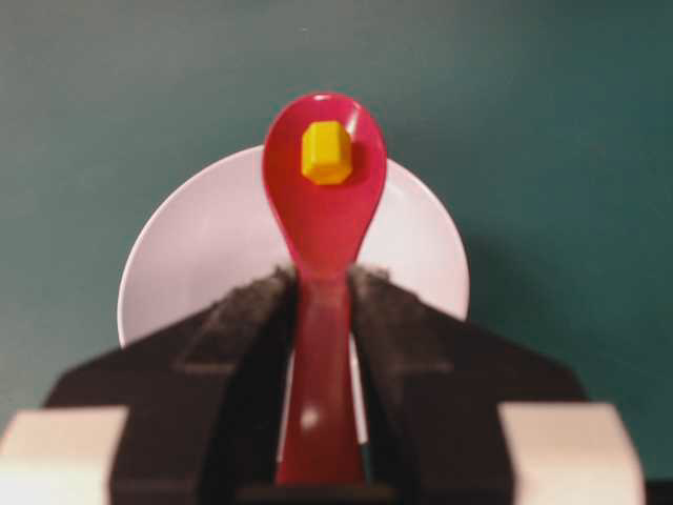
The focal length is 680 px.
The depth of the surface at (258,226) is 35 cm.
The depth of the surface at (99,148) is 44 cm.
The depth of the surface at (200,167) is 42 cm.
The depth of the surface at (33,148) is 45 cm.
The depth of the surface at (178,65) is 47 cm.
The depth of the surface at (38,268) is 40 cm.
